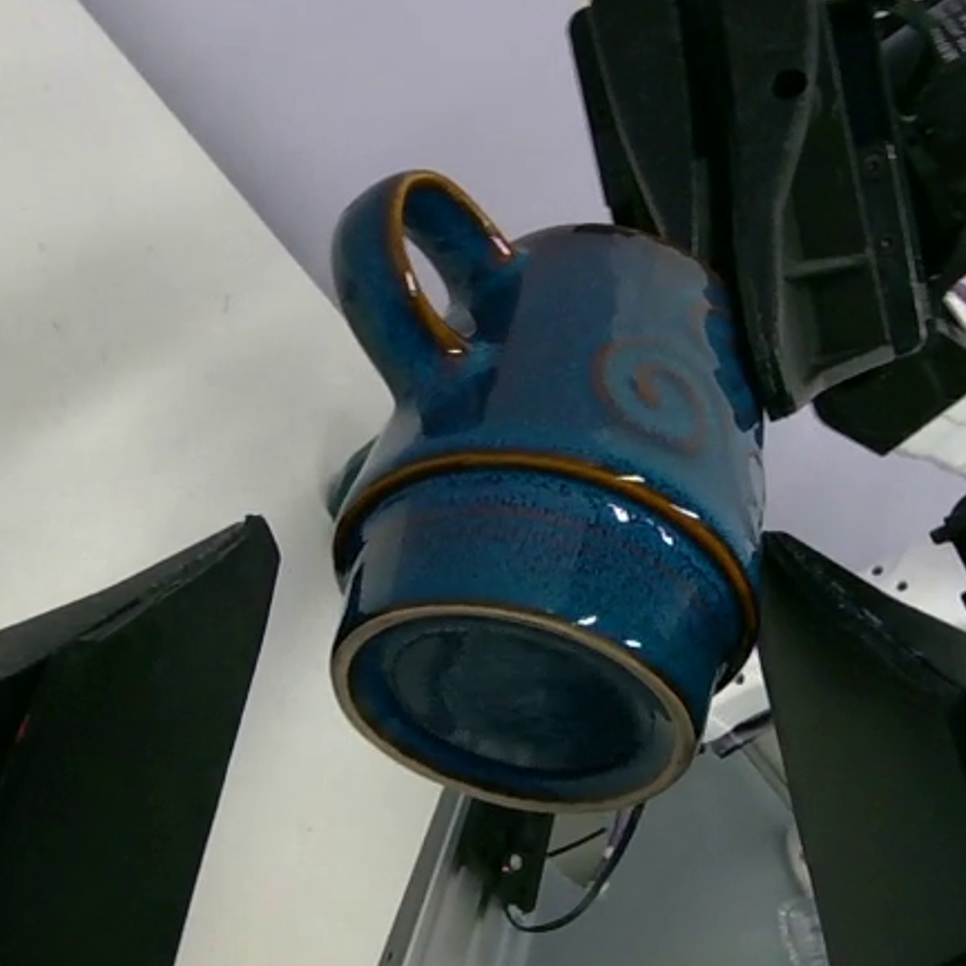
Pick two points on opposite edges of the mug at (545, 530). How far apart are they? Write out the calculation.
Physical size: about 9.4 cm
Endpoints: (544, 810), (548, 228)
Size in pixels = sqrt((548 - 544)^2 + (810 - 228)^2) = 582 px
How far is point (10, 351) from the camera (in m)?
0.473
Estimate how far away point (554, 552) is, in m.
0.107
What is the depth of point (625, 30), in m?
0.196
